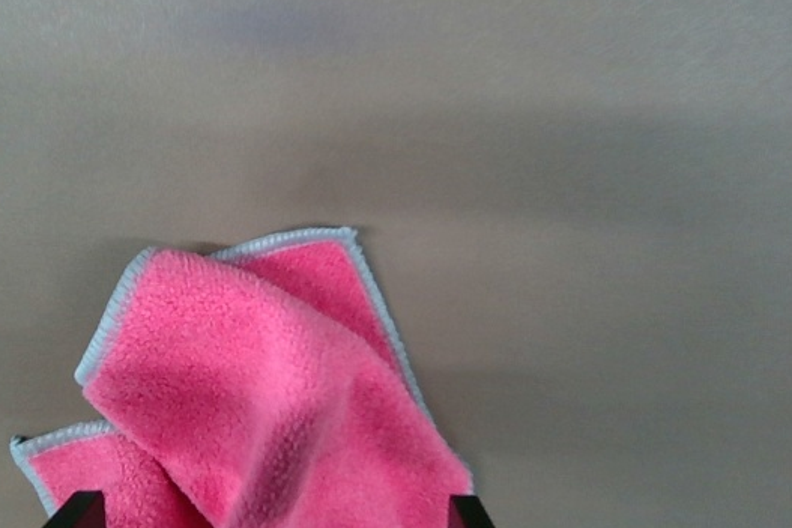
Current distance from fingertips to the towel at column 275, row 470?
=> 1.5 centimetres.
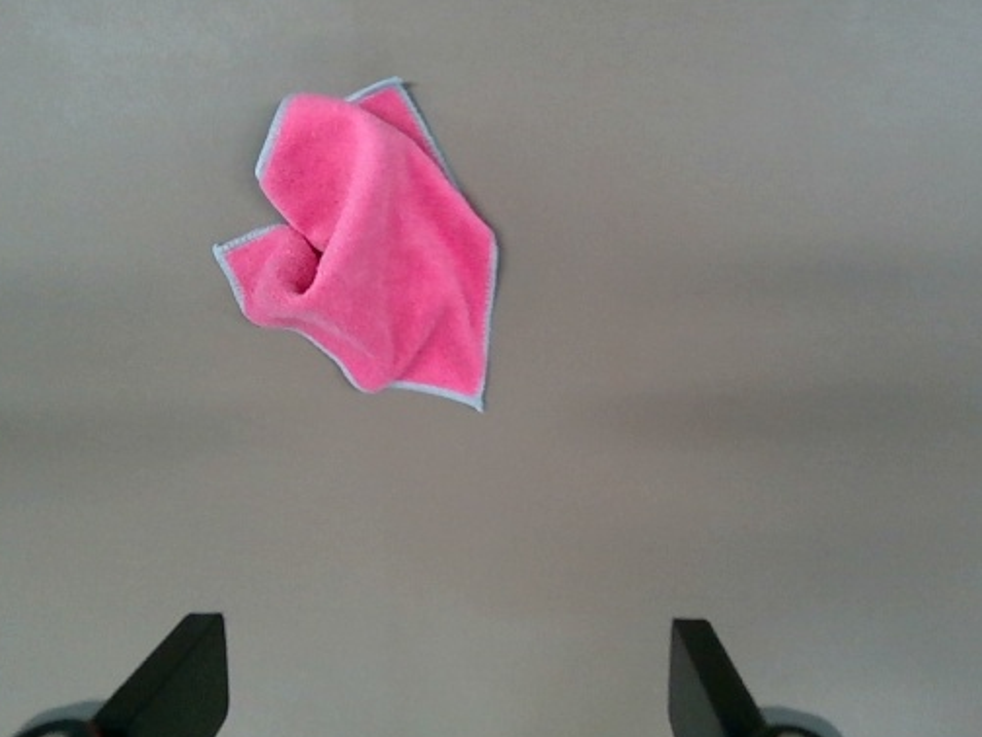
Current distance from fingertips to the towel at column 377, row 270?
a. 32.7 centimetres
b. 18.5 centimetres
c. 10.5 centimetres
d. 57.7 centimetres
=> a. 32.7 centimetres
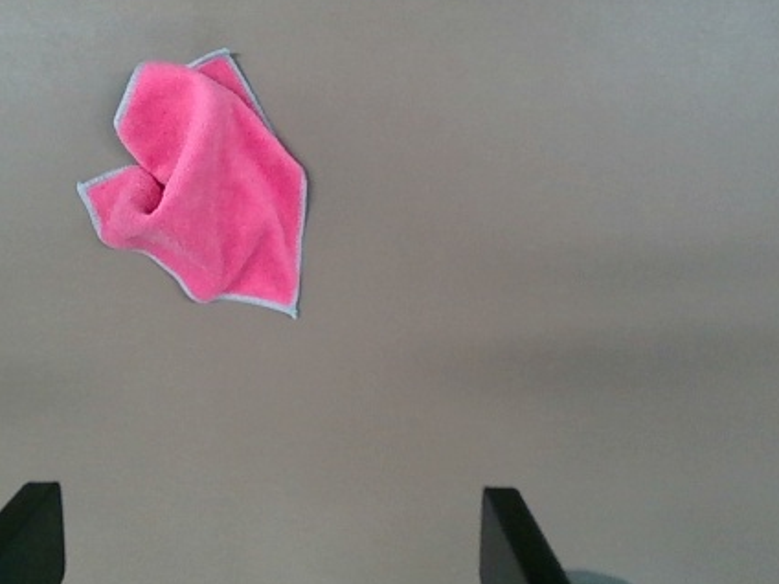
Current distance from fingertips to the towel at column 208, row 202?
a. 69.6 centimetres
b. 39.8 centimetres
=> b. 39.8 centimetres
